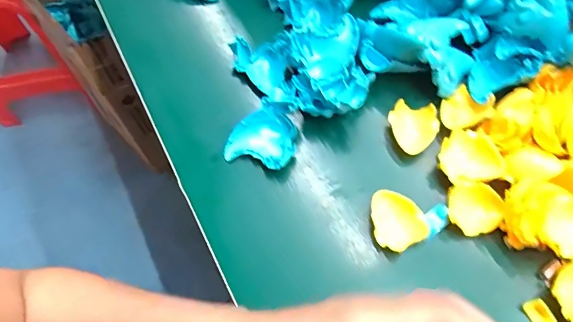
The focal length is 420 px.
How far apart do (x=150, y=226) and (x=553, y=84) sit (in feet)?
3.331

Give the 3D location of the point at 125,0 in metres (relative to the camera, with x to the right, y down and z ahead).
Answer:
(-0.181, -0.181, 0.467)

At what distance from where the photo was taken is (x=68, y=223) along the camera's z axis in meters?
1.205

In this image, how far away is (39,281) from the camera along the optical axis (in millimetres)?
309

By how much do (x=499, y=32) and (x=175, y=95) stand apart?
0.992 feet

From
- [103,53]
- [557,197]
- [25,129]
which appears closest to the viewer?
[557,197]

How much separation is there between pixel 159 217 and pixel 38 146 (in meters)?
0.456

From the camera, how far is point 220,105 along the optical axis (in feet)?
1.304

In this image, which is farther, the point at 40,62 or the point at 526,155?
the point at 40,62

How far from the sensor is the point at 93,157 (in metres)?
1.180

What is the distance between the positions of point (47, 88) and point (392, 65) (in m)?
1.019

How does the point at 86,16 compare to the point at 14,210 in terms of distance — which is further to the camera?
the point at 14,210

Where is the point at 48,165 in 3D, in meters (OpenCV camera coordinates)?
(-0.711, 0.012, 1.242)

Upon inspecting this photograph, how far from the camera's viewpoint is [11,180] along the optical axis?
1243 mm

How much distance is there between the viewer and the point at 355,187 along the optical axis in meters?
0.343

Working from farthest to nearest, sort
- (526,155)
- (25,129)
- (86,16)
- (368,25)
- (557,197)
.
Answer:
1. (25,129)
2. (86,16)
3. (368,25)
4. (526,155)
5. (557,197)

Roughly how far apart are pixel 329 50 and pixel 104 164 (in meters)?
0.990

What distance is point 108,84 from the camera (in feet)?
2.609

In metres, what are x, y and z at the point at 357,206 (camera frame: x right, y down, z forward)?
(0.057, 0.037, 0.335)

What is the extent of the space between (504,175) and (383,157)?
0.095 meters

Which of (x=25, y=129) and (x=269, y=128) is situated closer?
(x=269, y=128)

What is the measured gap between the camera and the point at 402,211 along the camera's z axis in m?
0.316

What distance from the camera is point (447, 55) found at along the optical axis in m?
0.352
